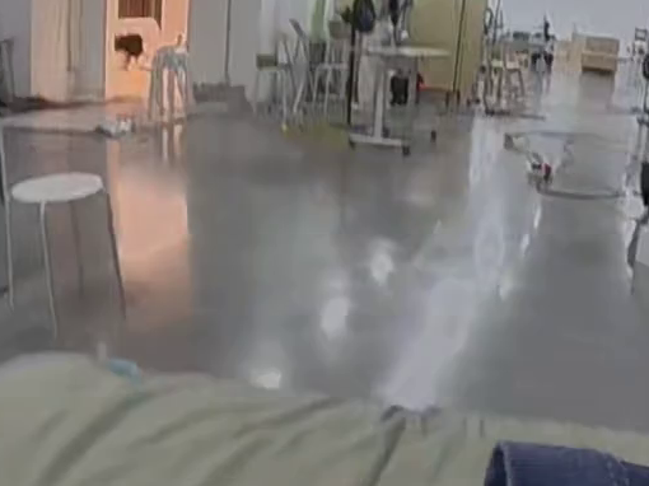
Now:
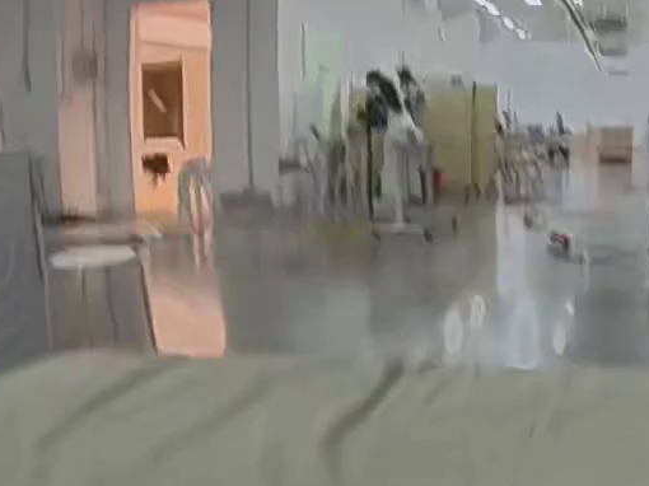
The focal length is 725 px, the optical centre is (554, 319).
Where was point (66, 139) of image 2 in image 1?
[39, 19]
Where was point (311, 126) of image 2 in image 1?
[293, 20]
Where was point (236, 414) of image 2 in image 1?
[224, 484]
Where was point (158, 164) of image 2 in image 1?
[131, 45]
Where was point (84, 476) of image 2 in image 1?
out of view
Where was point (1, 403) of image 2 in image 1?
out of view
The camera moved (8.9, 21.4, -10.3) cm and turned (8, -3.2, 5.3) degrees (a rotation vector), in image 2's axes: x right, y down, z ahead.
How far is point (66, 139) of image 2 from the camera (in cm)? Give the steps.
In image 1: (39, 19)
Lens distortion: too large to triangulate
Depth ≈ 605.5 cm
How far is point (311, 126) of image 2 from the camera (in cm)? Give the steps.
In image 1: (293, 20)
Lens distortion: too large to triangulate
Depth ≈ 686.3 cm
